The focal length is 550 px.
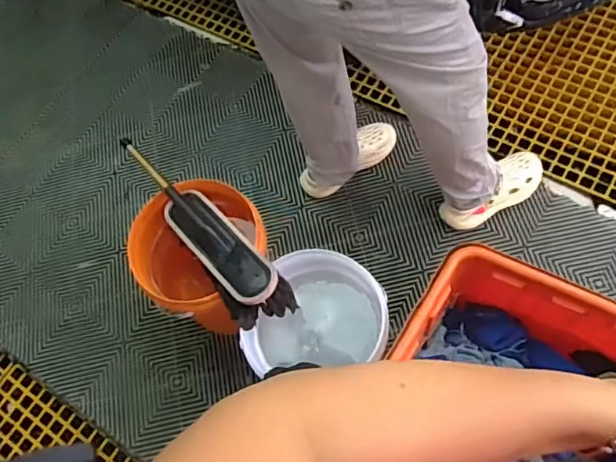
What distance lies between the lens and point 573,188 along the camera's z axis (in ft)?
4.962

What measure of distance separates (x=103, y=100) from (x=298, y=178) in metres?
0.769

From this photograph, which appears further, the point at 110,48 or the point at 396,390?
the point at 110,48

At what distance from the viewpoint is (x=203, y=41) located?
1932 millimetres

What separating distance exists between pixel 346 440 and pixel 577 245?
1349mm

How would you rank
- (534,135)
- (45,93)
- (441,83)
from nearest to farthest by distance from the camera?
(441,83)
(534,135)
(45,93)

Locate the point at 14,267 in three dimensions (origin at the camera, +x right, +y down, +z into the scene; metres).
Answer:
(-0.854, 0.106, 1.609)

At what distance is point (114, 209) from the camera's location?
66.07 inches

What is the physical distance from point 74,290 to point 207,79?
81.5 cm

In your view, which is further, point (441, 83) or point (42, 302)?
point (42, 302)

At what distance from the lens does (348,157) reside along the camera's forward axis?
1.436 meters

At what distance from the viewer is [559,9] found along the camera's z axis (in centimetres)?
138.1

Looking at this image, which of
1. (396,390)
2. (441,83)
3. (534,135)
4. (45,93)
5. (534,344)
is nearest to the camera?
(396,390)

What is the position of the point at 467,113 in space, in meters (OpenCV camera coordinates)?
(0.325, -0.241, 1.128)

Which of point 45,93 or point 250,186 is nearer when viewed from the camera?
point 250,186

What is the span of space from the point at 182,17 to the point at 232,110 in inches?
19.92

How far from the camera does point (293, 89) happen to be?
49.30 inches

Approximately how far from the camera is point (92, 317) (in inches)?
60.12

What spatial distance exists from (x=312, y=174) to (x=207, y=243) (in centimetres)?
49.4

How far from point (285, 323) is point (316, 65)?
0.561 metres

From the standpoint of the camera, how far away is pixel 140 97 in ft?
6.134

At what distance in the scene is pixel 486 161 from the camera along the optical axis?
1.292 metres

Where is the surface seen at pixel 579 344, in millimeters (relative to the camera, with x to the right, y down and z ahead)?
(571, 238, 1161)
